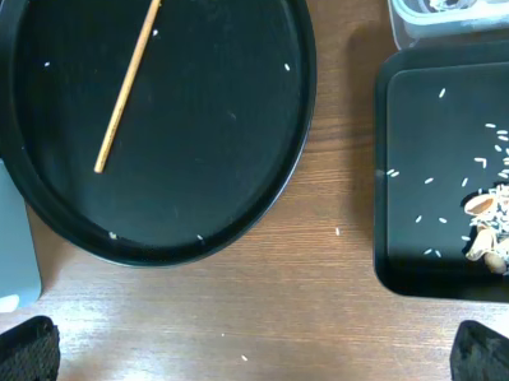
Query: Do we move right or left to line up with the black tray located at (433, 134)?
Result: right
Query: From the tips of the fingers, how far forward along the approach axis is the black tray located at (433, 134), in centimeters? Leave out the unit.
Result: 25.6
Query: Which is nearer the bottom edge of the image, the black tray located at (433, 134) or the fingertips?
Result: the fingertips
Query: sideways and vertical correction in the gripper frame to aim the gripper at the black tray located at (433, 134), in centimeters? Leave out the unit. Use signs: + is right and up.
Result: [14.6, -2.9]
